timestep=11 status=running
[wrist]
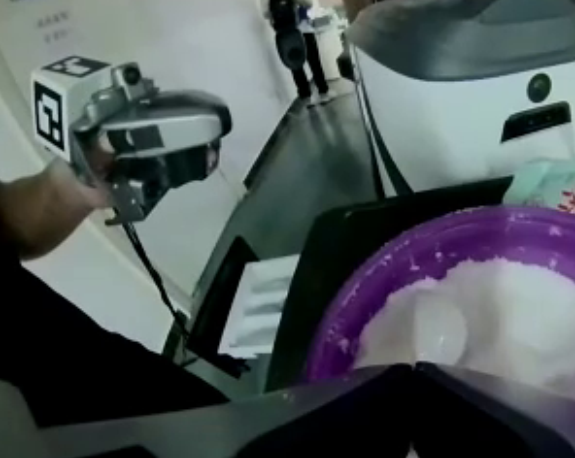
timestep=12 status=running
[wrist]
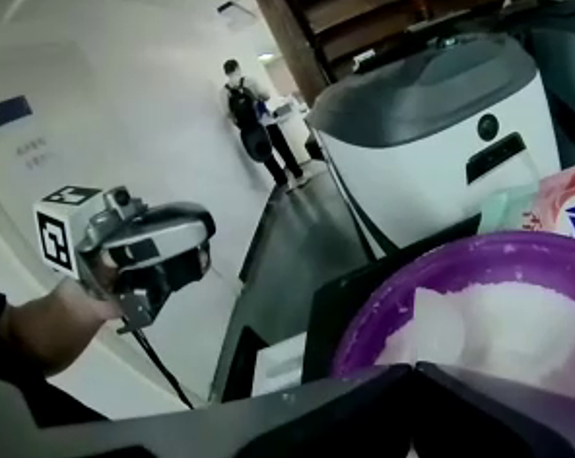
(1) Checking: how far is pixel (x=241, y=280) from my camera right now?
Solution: 267.2 centimeters
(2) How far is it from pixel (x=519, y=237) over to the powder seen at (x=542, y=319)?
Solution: 5.8 centimeters
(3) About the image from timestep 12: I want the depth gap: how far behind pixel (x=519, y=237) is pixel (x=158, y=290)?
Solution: 21.6 centimeters
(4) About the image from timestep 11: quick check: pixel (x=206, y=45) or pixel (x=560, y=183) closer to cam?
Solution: Pixel (x=560, y=183)
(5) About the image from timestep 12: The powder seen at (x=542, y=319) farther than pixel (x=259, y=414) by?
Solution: 5.7 centimeters
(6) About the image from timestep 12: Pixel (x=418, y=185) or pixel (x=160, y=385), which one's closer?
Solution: Pixel (x=418, y=185)
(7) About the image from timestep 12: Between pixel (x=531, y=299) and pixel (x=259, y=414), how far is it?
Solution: 17.3 centimeters
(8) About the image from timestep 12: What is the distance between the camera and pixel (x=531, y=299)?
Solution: 13.9 centimeters
